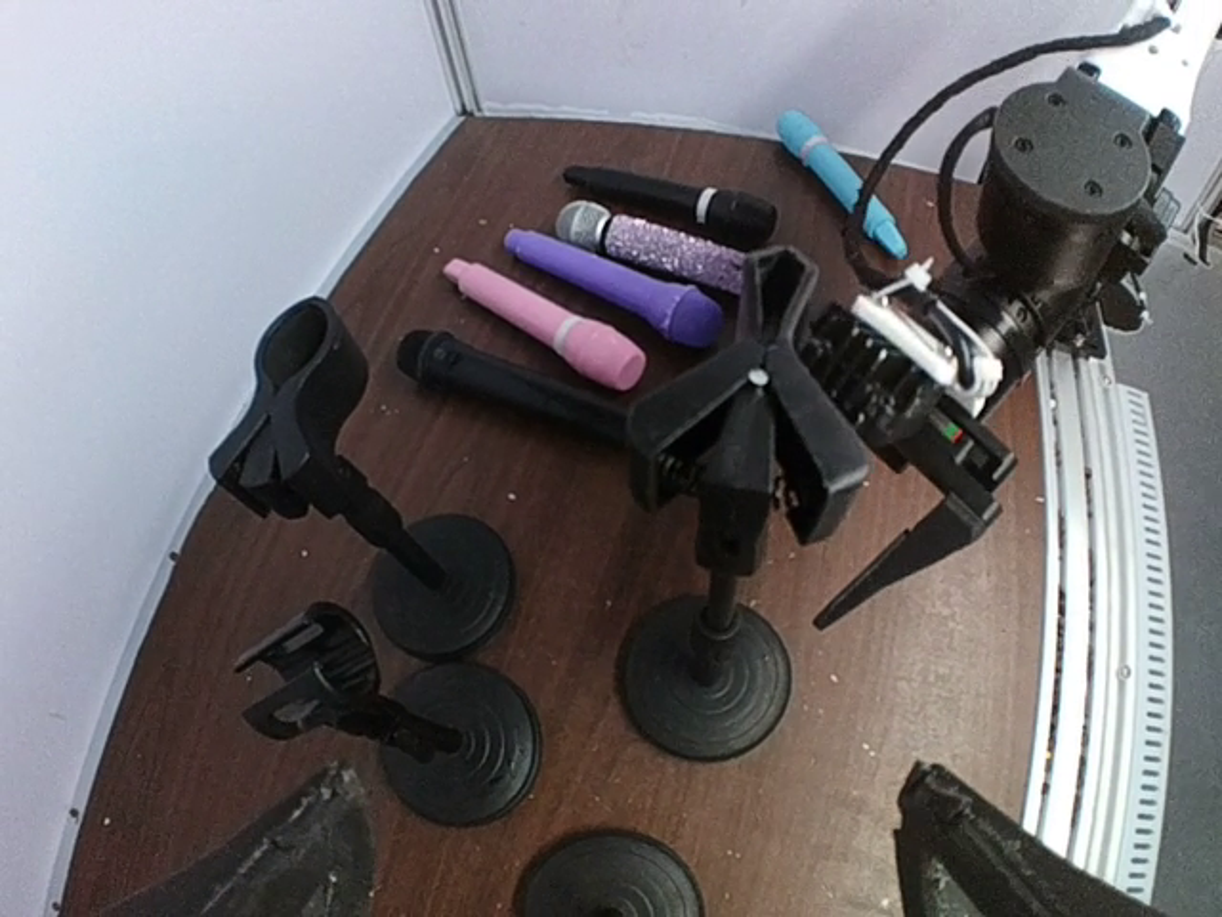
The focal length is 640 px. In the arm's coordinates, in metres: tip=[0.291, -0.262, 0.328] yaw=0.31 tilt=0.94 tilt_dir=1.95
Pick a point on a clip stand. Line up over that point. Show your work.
Clip stand: at (443, 572)
Going straight down, the gripper lands at: (681, 811)
Gap right in the picture ≈ -0.161 m
Gap up in the picture ≈ 0.157 m
Picture right, in the arm's axes = (cos(yaw), sin(yaw)) = (cos(0.31), sin(0.31)) = (0.952, 0.305)
Picture up, in the arm's axes = (-sin(yaw), cos(yaw)) = (-0.305, 0.952)
Move = gap right · picture right + gap up · picture up = -0.161 · (0.952, 0.305) + 0.157 · (-0.305, 0.952) = (-0.201, 0.100) m
Target = tip + move = (0.291, -0.262) + (-0.201, 0.100) = (0.090, -0.162) m
Length of the move = √((-0.201)² + 0.100²) = 0.225 m
Lined up before the move (within 0.02 m)? 0.225 ≥ 0.02, so no
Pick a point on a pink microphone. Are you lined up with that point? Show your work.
Pink microphone: at (592, 344)
Going straight down, the gripper lands at: (681, 811)
Gap right in the picture ≈ -0.059 m
Gap up in the picture ≈ 0.336 m
Picture right, in the arm's axes = (cos(yaw), sin(yaw)) = (cos(0.31), sin(0.31)) = (0.952, 0.305)
Picture up, in the arm's axes = (-sin(yaw), cos(yaw)) = (-0.305, 0.952)
Move = gap right · picture right + gap up · picture up = -0.059 · (0.952, 0.305) + 0.336 · (-0.305, 0.952) = (-0.159, 0.302) m
Target = tip + move = (0.291, -0.262) + (-0.159, 0.302) = (0.132, 0.040) m
Length of the move = √((-0.159)² + 0.302²) = 0.341 m
Lined up (within 0.02 m)? 0.341 ≥ 0.02, so no
